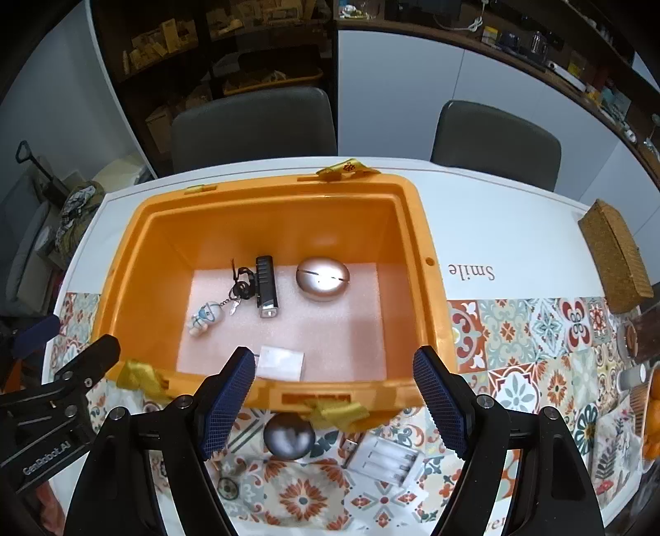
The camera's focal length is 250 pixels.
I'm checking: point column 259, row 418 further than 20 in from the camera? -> no
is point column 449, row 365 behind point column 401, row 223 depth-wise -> no
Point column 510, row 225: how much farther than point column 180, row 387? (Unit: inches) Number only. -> 9.8
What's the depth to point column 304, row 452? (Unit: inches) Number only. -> 8.7
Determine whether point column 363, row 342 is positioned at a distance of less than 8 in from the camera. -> no
